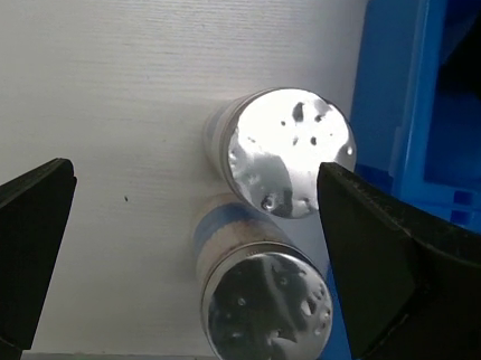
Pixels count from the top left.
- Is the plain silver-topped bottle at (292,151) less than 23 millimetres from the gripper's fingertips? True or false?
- False.
